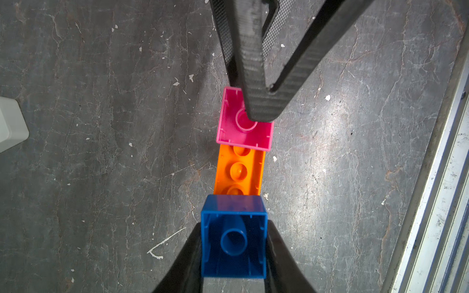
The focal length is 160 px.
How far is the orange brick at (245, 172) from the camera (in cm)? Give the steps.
Actual span ~ 3.1 cm
Endpoints: (217, 169), (262, 175)
Apparent span = sqrt((262 - 217)**2 + (175 - 169)**2) = 45 px
Distance = focal length * actual span / apparent span = 160 * 3.1 / 45 = 11.0 cm
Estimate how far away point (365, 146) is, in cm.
23.4
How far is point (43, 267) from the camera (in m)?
0.25
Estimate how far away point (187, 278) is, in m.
0.06
